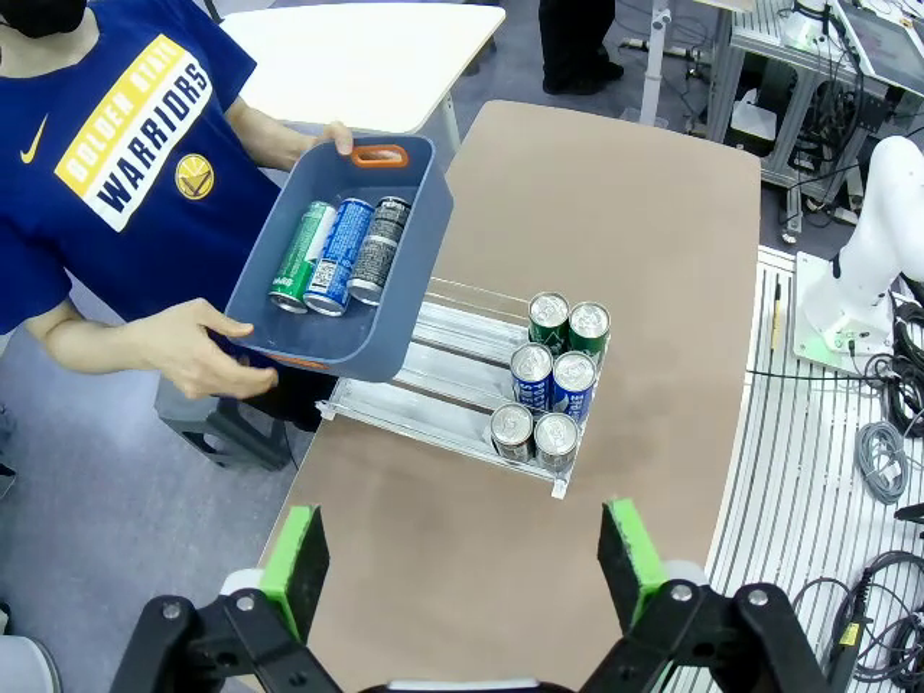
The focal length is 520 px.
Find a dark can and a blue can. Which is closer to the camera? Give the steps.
Dark can: at (546, 306), depth ≈ 64.7 cm
Blue can: at (325, 295), depth ≈ 54.4 cm
Depths: 54.4 < 64.7
Closer to the camera: blue can
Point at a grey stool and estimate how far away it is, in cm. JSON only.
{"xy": [217, 417], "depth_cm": 137.7}
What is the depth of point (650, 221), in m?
0.852
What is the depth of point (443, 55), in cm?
116.5
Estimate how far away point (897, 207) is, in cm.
53.8
